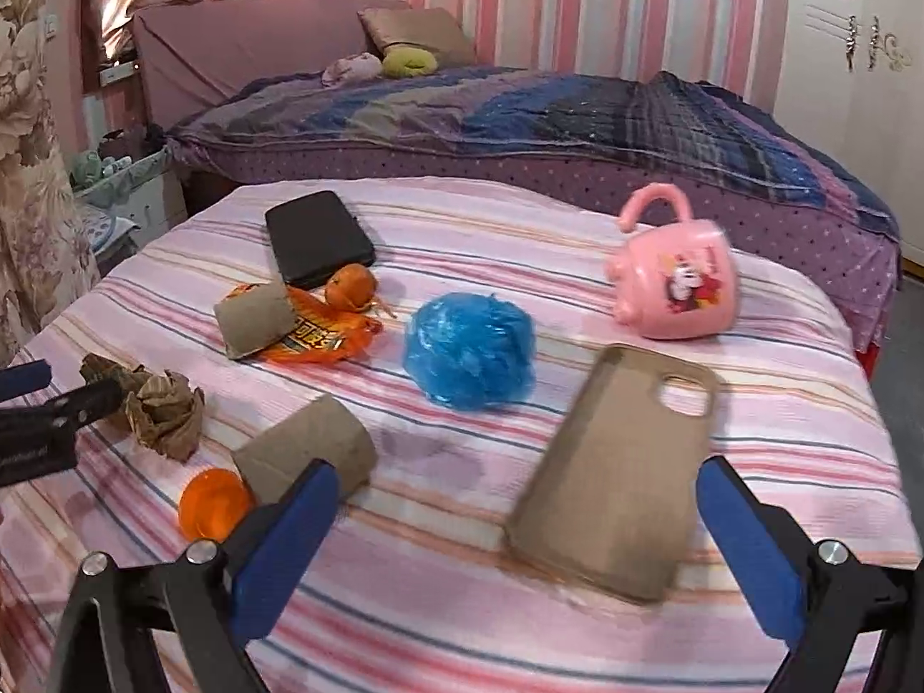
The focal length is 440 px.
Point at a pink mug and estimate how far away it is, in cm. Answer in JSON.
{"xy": [679, 284], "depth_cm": 24.7}
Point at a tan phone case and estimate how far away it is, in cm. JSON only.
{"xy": [615, 470], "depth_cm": 19.7}
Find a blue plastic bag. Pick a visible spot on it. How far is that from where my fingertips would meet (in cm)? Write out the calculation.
Where the fingertips would meet: pixel (518, 452), depth ≈ 12.9 cm
Blue plastic bag: pixel (469, 349), depth ≈ 20.6 cm
Ahead = object depth − fingertip depth = 20.6 − 12.9 = 7.7 cm
Right of the fingertips ≈ -2.2 cm
Down from the fingertips ≈ -2.8 cm
Distance = √(ahead² + right² + down²) = √(7.7² + (-2.2)² + (-2.8)²) = 8.5 cm
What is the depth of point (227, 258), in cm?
34.2
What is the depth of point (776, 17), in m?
1.603
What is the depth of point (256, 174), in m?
1.010
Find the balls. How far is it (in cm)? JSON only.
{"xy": [164, 413], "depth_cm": 17.1}
